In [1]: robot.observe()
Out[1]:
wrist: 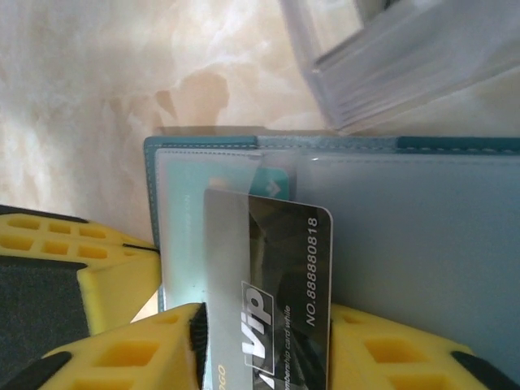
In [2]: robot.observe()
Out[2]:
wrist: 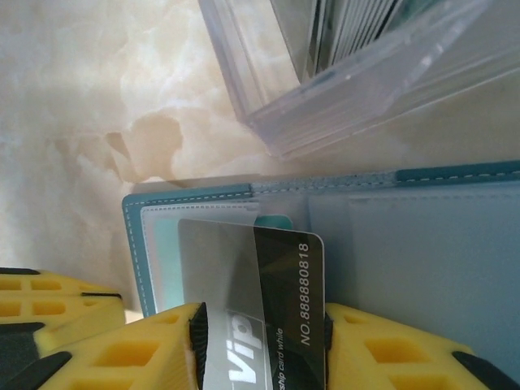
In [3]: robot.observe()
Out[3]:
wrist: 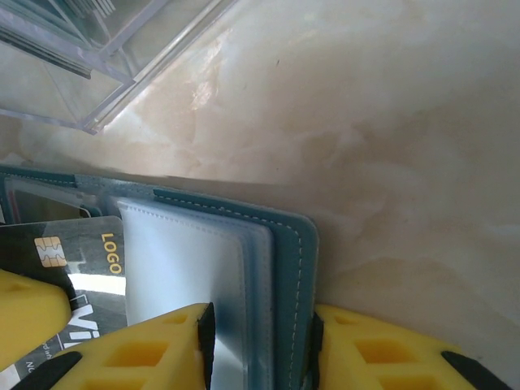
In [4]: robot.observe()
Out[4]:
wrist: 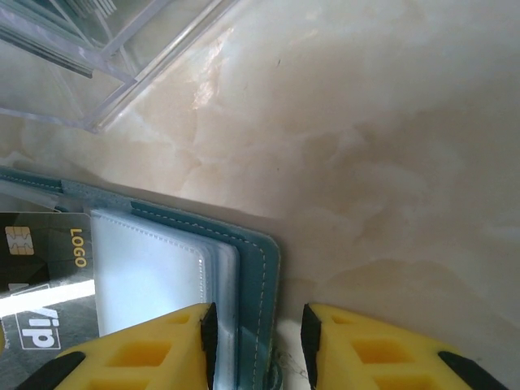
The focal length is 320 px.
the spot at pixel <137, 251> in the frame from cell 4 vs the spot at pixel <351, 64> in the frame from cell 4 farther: the spot at pixel <137, 251> in the frame from cell 4
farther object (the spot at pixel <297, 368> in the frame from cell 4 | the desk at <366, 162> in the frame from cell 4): the spot at pixel <297, 368> in the frame from cell 4
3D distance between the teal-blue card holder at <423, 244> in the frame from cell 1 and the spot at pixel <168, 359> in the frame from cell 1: 6 cm
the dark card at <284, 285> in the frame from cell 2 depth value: 9 cm
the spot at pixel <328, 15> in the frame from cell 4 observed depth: 7 cm
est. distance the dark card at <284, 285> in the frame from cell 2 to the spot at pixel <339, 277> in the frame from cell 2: 2 cm
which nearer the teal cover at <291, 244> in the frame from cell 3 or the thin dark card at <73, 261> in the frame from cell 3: the teal cover
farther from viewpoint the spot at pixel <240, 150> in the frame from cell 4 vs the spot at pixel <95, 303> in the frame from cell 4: the spot at pixel <95, 303> in the frame from cell 4
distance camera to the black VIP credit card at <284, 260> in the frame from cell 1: 9 cm
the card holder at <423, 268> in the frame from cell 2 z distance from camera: 8 cm
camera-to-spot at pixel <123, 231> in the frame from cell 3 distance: 11 cm
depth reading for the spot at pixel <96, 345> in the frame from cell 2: 7 cm
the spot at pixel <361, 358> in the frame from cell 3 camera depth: 6 cm
